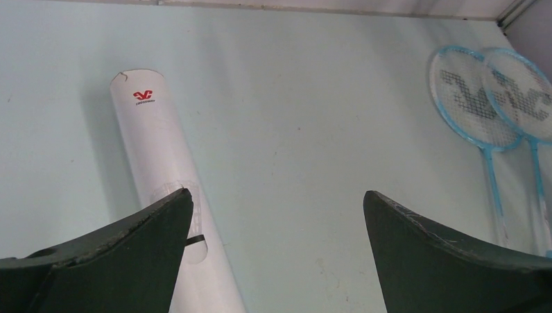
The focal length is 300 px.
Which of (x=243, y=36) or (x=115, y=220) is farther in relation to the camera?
(x=243, y=36)

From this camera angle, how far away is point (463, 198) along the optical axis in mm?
455

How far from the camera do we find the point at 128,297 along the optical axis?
9.0cm

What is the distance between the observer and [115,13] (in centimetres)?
46.1

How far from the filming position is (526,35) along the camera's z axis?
0.712m

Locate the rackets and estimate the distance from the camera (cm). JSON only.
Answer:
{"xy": [498, 104], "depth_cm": 56.1}

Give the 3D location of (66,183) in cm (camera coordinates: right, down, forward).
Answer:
(-23.6, 3.1, 33.6)

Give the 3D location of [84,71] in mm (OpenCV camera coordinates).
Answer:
(-258, -115, 405)

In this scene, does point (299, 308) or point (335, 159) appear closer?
point (299, 308)

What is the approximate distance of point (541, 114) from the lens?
1.901ft

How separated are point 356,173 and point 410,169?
0.096 m

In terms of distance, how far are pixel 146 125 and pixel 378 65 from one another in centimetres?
41.9

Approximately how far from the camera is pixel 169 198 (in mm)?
130

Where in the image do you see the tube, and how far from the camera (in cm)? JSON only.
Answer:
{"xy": [154, 146], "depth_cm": 31.3}

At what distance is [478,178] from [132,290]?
54.0 centimetres

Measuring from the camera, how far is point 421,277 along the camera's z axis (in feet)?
0.285

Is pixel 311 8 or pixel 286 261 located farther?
pixel 311 8

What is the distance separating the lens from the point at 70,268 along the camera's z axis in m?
0.065
